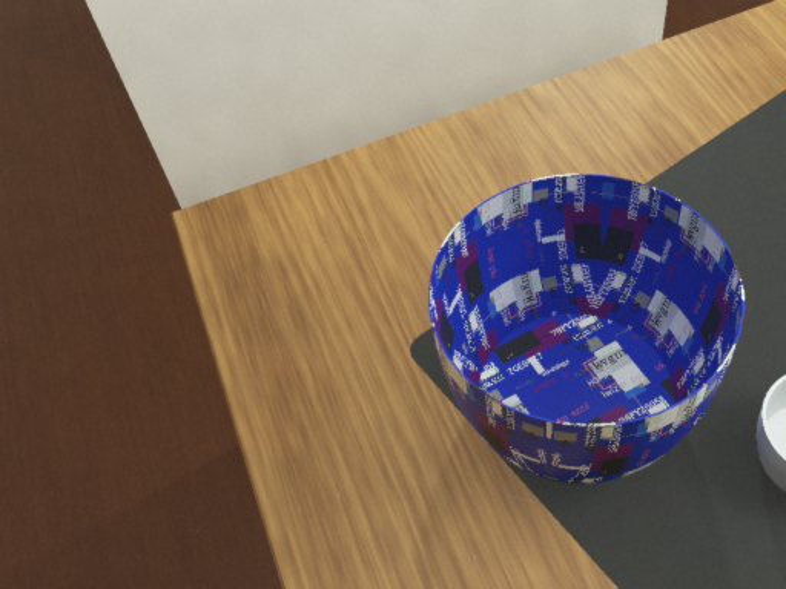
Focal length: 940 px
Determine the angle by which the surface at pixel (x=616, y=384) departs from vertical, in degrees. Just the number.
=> 90
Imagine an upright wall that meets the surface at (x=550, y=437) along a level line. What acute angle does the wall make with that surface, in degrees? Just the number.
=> 2
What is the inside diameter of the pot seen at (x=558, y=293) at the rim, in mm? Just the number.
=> 174
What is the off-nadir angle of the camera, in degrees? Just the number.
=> 36
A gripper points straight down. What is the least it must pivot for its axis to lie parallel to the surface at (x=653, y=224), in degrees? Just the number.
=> 3
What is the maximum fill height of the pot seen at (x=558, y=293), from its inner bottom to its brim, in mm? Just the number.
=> 121
